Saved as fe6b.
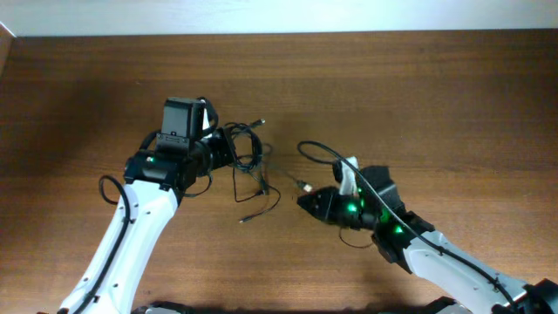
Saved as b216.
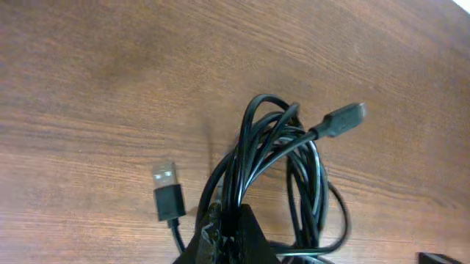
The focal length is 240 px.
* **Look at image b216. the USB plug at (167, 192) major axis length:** 5.8 centimetres.
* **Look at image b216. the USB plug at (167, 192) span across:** 2.8 centimetres.
